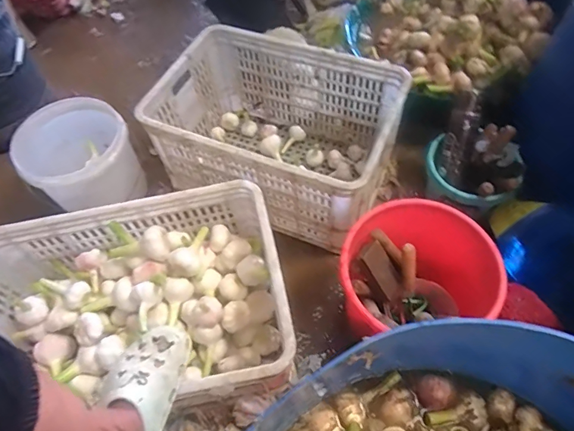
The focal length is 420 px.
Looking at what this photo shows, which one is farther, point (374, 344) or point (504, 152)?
point (504, 152)

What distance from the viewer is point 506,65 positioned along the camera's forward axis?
103.8 centimetres

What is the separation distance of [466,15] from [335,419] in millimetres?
1001

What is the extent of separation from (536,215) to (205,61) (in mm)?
892

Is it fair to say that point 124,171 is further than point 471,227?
Yes

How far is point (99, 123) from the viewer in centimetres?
107.7

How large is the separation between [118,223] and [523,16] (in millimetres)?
1132

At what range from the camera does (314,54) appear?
1.02 m

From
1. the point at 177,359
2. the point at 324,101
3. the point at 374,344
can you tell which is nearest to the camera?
the point at 374,344

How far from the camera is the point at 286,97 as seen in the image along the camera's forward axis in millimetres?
1154

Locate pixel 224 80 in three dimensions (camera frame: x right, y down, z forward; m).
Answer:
(-0.177, -0.380, 1.178)

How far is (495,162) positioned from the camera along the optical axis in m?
0.98

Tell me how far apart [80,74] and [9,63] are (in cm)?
35.2

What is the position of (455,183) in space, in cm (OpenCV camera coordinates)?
(39.9, -7.7, 99.1)

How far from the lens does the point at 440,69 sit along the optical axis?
3.492 ft

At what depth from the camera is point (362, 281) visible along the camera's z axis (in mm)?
808

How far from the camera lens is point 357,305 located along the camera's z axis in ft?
2.32

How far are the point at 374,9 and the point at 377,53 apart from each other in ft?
0.67

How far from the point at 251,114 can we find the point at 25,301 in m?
0.76

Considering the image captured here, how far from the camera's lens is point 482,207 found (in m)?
0.95

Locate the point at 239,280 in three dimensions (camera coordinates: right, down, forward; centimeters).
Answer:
(-9.4, 12.9, 83.2)

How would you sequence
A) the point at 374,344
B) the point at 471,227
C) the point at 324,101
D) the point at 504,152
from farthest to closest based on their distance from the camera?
the point at 324,101 > the point at 504,152 > the point at 471,227 > the point at 374,344

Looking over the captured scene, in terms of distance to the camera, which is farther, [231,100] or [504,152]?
[231,100]
